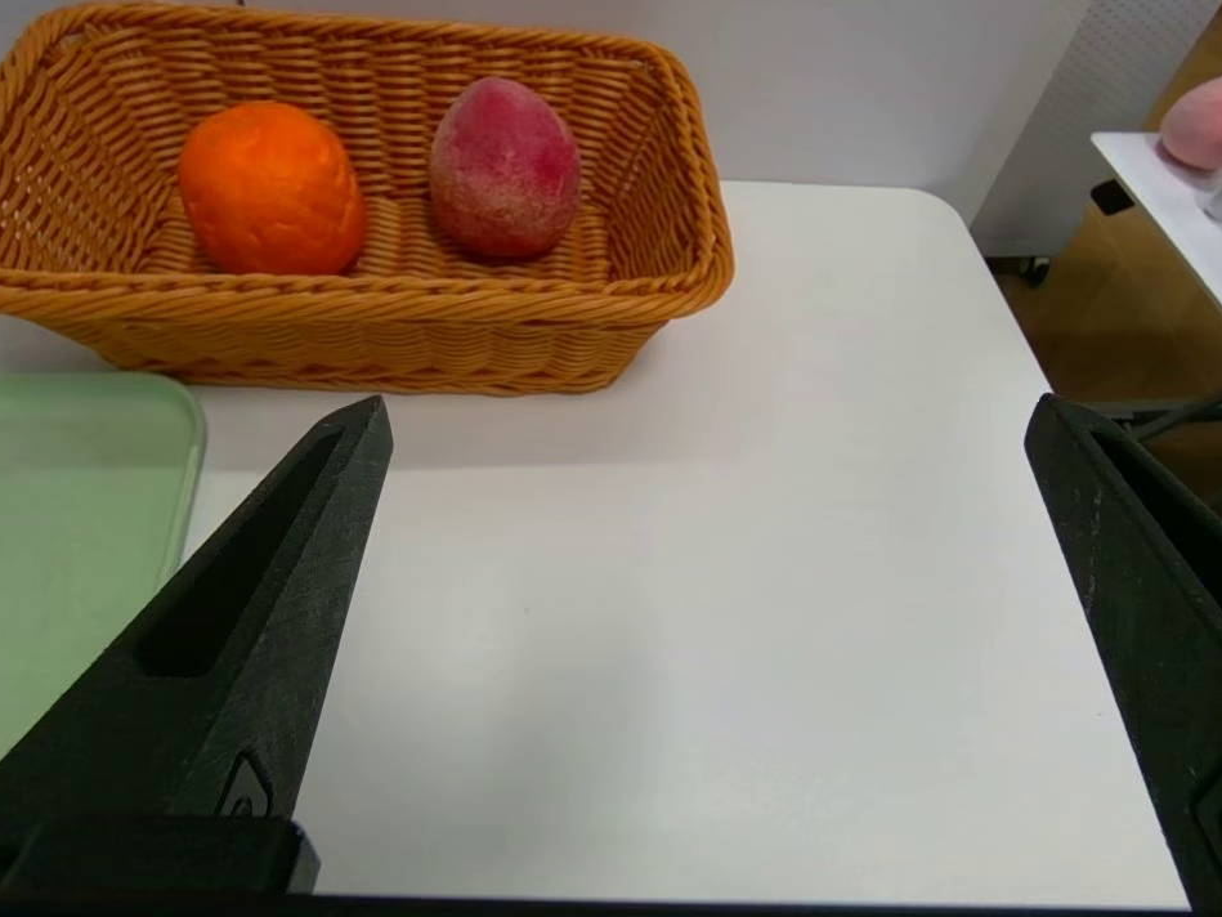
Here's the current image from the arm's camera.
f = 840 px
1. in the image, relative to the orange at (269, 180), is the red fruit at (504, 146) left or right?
Right.
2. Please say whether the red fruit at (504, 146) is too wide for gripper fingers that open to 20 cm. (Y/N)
N.
